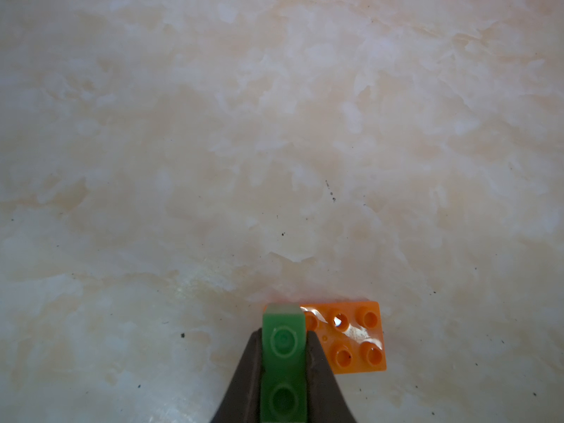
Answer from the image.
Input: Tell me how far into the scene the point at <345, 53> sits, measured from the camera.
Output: approx. 18.5 centimeters
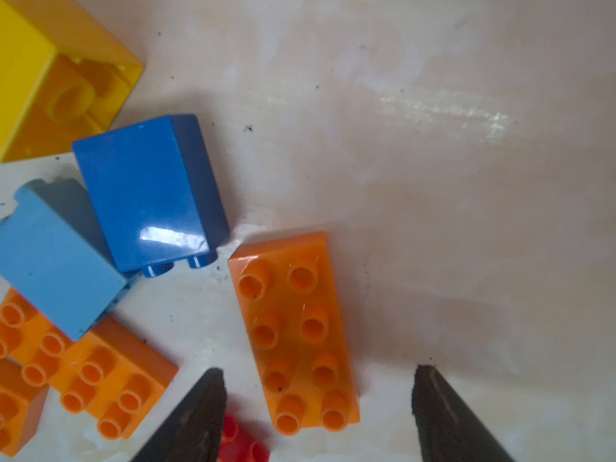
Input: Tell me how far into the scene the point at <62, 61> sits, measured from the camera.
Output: approx. 7.1 centimeters
